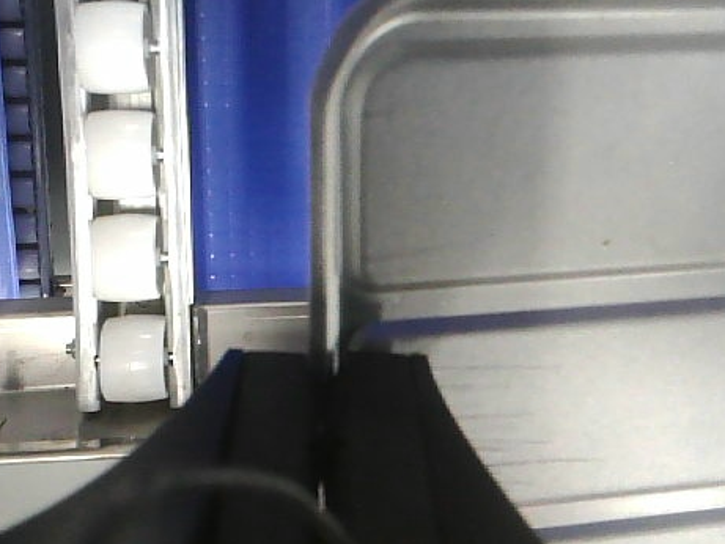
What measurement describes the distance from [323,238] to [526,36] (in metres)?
0.041

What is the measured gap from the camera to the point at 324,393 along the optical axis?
107 millimetres

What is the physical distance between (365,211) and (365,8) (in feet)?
0.095

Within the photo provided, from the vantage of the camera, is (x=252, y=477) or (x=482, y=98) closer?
(x=252, y=477)

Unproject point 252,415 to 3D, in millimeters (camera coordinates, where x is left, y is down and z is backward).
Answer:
(14, 18, -99)

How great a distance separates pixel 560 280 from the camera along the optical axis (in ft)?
0.422

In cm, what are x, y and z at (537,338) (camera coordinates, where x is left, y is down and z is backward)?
(-2.9, 1.1, -13.1)

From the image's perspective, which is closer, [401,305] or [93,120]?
[401,305]

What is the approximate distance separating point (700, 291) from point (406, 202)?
55 millimetres

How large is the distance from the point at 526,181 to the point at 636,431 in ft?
0.166

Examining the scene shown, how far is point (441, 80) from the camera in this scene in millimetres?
113

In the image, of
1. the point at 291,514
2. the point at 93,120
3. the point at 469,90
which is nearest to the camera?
the point at 291,514

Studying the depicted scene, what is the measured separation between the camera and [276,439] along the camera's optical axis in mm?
94

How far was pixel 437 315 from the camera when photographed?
124 mm

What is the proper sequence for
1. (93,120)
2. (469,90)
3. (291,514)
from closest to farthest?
(291,514), (469,90), (93,120)

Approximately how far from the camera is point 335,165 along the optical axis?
0.369ft

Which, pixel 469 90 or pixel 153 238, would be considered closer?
pixel 469 90

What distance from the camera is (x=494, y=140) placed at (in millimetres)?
118

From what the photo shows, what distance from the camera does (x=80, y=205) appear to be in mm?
254

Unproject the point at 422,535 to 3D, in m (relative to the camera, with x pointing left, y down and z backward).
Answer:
(-0.006, 0.025, -0.075)

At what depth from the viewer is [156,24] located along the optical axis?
0.809ft

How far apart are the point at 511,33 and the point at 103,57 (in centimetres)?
17.3

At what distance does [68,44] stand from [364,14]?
0.569ft
